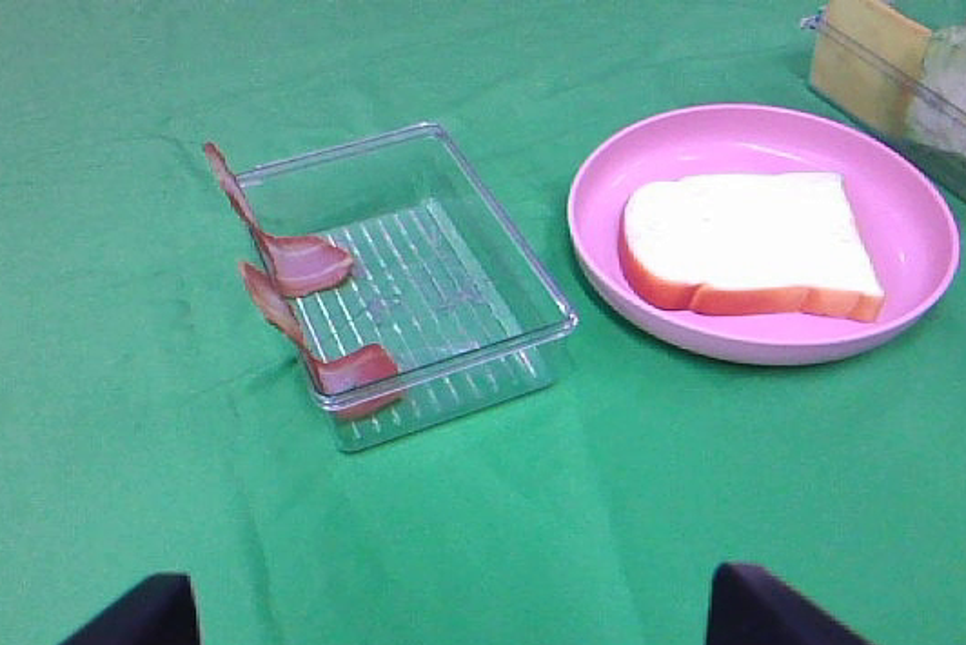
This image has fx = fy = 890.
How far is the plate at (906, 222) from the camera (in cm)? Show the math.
Physical size ≈ 20.7 cm
Edge pixels: (571, 234), (957, 234)
Apparent size = 957 - 571 = 386 px
Depth = focal length * physical size / apparent size = 890 * 20.7 / 386 = 47.7 cm
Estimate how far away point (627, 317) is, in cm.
48.3
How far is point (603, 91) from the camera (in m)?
0.650
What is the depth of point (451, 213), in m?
0.553
